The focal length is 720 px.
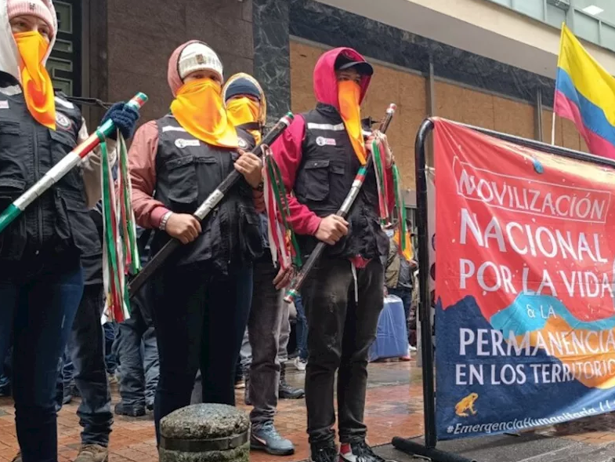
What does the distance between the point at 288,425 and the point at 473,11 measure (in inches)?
355

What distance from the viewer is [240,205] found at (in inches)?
128

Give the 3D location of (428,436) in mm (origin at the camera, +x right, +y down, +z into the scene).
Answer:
(647, 1101, 3830)

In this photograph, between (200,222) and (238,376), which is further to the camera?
(238,376)

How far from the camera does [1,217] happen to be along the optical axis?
8.16 feet

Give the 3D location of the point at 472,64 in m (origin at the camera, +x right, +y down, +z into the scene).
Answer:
(3.14, -3.17, 13.60)

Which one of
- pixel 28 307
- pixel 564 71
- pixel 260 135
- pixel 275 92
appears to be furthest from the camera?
pixel 275 92

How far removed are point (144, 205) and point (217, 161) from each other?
0.38 metres

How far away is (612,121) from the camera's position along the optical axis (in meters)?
6.04

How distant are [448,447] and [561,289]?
121 centimetres

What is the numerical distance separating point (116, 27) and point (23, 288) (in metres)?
6.15

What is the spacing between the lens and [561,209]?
14.9 feet

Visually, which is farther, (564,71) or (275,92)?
(275,92)

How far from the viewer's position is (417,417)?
4950mm

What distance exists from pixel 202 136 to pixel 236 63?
6.14m

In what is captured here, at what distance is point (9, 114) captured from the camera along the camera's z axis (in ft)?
8.62

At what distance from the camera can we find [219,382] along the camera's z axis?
3.25 metres

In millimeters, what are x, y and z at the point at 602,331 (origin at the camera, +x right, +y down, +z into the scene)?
(1921, 652, 4580)

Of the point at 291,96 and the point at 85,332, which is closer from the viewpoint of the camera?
the point at 85,332

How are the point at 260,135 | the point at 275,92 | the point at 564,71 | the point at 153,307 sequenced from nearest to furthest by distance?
the point at 153,307, the point at 260,135, the point at 564,71, the point at 275,92

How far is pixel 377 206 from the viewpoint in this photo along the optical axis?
368 centimetres

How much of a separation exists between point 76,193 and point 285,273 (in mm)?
1119

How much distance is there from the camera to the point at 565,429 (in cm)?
449
